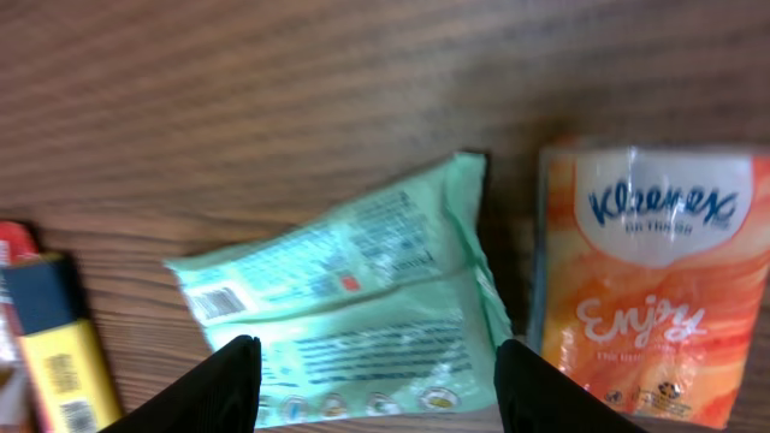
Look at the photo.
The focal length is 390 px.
### What advance is still needed to bring the fingertips level with the orange Kleenex tissue pack at (653, 232) in millimetres? Leave out the unit.
9

### the depth at the teal packet at (362, 295) in millimetres? Leave out the unit.
129

### by how far is the orange Kleenex tissue pack at (653, 232) above or below the gripper axis in the wrist cam image
Answer in millimetres. Leave out the unit. Count down as positive.
-30

### Should the TCP slide left or right to align with the orange Kleenex tissue pack at (653, 232)?
right

